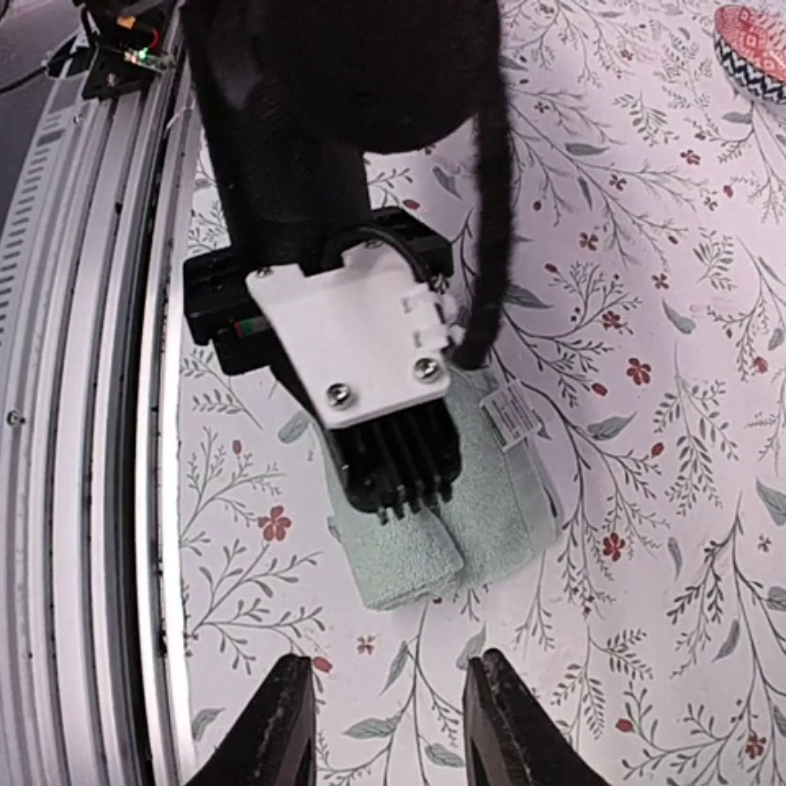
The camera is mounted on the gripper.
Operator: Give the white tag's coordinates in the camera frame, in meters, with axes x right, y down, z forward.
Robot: [0.070, 0.012, 0.306]
